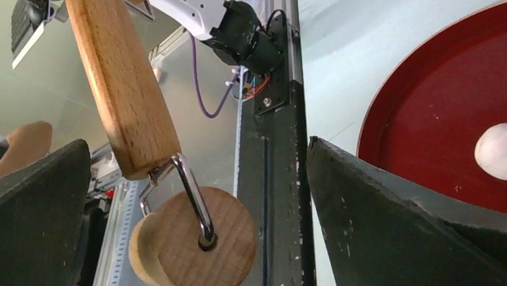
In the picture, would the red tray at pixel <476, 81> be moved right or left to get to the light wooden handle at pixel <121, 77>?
Left.
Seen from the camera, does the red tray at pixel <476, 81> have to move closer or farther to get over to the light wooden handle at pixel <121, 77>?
Closer.
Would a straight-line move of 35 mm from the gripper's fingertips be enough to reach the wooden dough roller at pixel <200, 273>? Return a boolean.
False
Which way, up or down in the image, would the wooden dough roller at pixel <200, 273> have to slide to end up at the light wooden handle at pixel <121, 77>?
Up.
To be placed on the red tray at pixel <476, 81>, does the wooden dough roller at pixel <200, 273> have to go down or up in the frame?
Up.
